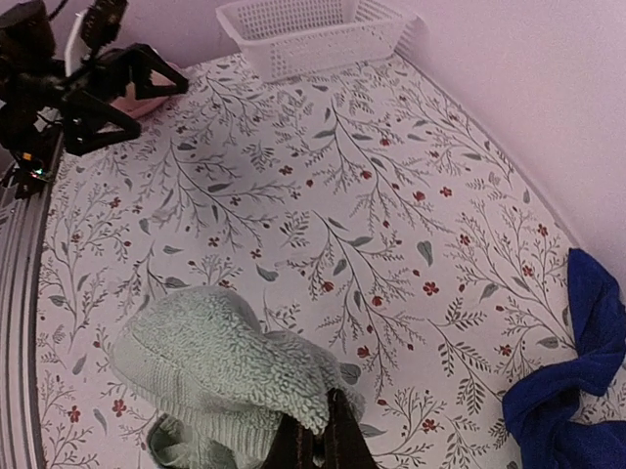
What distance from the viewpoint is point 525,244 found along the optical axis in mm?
362

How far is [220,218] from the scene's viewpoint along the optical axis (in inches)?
15.53

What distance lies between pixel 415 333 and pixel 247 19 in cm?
68.0

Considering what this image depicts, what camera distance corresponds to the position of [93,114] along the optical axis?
0.774ft

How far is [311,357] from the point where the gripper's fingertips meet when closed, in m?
0.015

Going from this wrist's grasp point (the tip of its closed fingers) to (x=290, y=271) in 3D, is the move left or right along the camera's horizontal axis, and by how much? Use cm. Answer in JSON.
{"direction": "left", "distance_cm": 2.8}

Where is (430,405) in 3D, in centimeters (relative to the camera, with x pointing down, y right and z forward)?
(16.2, 10.8, 27.0)

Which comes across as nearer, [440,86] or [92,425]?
[92,425]

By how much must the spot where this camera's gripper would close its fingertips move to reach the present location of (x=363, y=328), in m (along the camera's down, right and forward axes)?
(0.042, 0.046, 0.223)

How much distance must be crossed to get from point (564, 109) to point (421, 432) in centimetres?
42.3

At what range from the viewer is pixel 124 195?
421 mm

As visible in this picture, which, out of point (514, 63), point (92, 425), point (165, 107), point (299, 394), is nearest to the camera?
point (299, 394)

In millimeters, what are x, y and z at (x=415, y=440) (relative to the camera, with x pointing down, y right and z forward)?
(189, 91, 253)

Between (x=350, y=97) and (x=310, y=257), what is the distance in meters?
0.312

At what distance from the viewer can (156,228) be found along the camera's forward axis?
0.389 m

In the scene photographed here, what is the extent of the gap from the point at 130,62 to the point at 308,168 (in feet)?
0.859

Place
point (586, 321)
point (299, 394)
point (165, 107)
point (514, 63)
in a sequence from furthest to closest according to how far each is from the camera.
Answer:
point (165, 107)
point (514, 63)
point (586, 321)
point (299, 394)

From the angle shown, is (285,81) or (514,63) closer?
(514,63)

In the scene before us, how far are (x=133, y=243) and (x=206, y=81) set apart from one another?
0.367 meters

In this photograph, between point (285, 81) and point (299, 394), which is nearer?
point (299, 394)

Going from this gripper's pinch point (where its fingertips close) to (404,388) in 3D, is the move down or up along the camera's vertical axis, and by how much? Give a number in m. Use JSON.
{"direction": "down", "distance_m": 0.094}

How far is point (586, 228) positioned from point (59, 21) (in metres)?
1.011

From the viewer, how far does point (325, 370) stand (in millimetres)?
93

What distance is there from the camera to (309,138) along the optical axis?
1.545 feet

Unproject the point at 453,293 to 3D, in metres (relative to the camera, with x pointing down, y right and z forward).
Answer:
(0.066, 0.148, 0.333)

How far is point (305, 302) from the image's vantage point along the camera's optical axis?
334mm

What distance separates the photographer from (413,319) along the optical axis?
319mm
